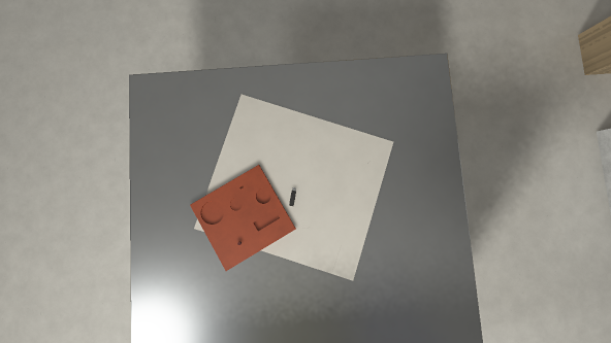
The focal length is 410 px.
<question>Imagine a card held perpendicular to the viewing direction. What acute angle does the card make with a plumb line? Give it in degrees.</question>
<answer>87</answer>
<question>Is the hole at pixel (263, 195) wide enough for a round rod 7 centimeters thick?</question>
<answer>No.</answer>
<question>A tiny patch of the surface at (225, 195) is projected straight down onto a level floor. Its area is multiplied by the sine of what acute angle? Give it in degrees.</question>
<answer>89</answer>
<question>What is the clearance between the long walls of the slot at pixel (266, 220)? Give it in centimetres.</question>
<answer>2</answer>
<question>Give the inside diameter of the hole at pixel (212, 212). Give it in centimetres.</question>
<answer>5</answer>
